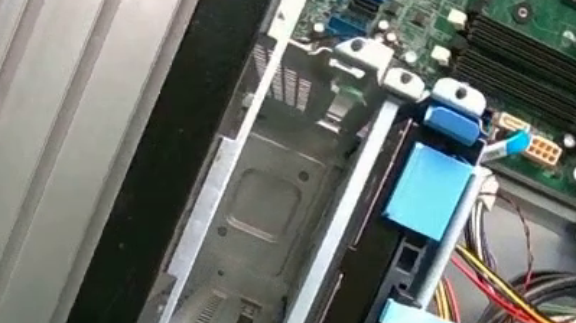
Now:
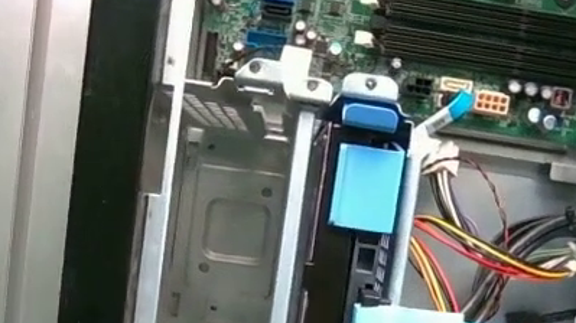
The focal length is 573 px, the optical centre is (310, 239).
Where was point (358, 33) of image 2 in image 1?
[437, 48]
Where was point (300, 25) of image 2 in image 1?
[384, 24]
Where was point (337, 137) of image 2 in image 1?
[413, 135]
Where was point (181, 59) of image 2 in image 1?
[291, 17]
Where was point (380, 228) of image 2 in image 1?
[430, 233]
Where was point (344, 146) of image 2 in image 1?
[419, 145]
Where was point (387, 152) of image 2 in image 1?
[458, 163]
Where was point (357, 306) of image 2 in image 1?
[390, 300]
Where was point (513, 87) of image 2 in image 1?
[567, 141]
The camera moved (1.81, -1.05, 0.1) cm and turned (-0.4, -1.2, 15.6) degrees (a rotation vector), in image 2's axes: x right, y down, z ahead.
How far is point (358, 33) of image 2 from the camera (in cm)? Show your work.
In image 1: (437, 48)
Lens distortion: small
With the camera's turn undone = (437, 48) rotated by (0.4, 1.2, -15.6) degrees = (393, 14)
Disparity in x = 393 − 358 = 35 px
Pixels from centre = 393 − 310 = 83 px
Depth = (focal length × move right − pixels from centre × move ahead) ÷ disparity = (573 × 1.81 − 83 × 0.1) ÷ 35 = (1037.13 − 8.3) ÷ 35 = 1028.83 ÷ 35 = 29.4 cm
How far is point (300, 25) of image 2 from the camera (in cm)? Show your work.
In image 1: (384, 24)
Lens distortion: small
With the camera's turn undone = (384, 24) rotated by (0.4, 1.2, -15.6) degrees = (335, 5)
Disparity in x = 335 − 300 = 35 px
Pixels from centre = 335 − 310 = 25 px
Depth = (focal length × move right − pixels from centre × move ahead) ÷ disparity = (573 × 1.81 − 25 × 0.1) ÷ 35 = (1037.13 − 2.5) ÷ 35 = 1034.63 ÷ 35 = 29.6 cm
